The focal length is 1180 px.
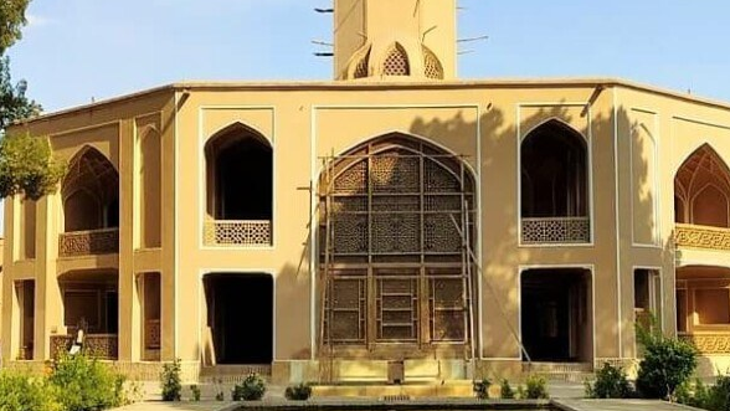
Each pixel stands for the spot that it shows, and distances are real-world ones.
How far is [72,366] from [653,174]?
15.7 meters

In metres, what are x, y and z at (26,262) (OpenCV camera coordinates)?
(-9.24, 1.56, 32.49)

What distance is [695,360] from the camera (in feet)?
70.6

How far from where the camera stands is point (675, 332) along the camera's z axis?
93.7 feet

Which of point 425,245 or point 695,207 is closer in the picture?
point 425,245

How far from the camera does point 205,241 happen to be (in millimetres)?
28511

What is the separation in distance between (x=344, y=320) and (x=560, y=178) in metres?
7.96

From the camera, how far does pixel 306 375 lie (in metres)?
27.3

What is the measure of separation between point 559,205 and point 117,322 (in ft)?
41.8

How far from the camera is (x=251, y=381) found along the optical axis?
22.1 meters

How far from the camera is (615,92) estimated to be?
27985 millimetres

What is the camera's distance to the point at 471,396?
2360 centimetres

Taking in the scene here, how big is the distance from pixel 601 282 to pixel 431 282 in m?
4.02

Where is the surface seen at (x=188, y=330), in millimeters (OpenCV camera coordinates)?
(-4166, 2954, 27956)

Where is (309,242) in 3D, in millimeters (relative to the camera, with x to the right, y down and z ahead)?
(-1310, 884, 28077)

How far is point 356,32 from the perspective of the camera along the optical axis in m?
32.4

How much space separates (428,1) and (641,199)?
839cm

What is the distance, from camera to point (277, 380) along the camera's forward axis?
27322mm

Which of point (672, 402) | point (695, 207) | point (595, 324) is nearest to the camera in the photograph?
point (672, 402)

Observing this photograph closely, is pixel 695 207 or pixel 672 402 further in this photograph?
pixel 695 207

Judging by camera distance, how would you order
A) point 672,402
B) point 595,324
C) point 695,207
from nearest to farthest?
point 672,402 < point 595,324 < point 695,207

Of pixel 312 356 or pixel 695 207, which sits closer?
pixel 312 356

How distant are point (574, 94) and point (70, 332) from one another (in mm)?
14826
